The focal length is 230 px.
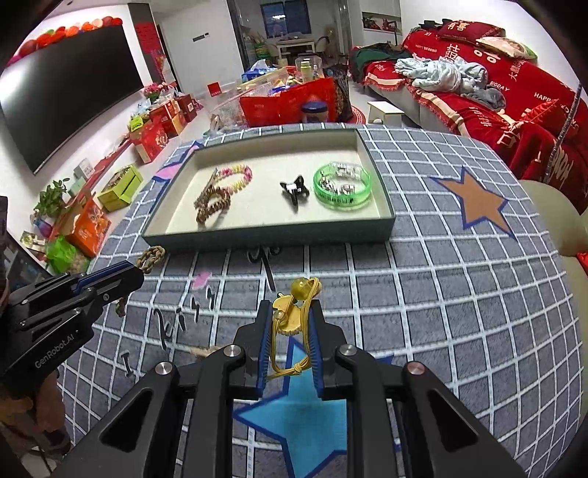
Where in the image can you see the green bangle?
(341, 186)

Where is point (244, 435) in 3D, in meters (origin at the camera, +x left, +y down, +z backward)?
(0.034, 0.146, -0.133)

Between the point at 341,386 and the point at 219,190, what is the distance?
28.1cm

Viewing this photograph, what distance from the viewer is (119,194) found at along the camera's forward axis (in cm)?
132.8

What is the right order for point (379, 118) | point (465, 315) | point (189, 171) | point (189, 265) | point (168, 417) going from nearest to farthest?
point (168, 417)
point (465, 315)
point (189, 265)
point (189, 171)
point (379, 118)

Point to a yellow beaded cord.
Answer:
(294, 320)

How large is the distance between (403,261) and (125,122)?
294.0 centimetres

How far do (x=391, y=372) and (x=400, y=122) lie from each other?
1.790m

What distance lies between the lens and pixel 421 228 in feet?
0.735

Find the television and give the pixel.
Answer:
(62, 96)

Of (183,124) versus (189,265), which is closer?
(189,265)

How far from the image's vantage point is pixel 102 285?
117mm

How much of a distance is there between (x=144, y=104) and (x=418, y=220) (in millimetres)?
3048

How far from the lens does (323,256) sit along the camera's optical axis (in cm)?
22.3

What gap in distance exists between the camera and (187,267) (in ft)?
0.789

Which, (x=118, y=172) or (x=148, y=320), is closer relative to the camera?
(x=148, y=320)

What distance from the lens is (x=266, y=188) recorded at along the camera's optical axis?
0.295 metres

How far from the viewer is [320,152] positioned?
33.6cm

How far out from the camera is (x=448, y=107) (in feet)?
2.578

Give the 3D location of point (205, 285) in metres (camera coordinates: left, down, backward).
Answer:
(0.086, 0.035, -0.223)
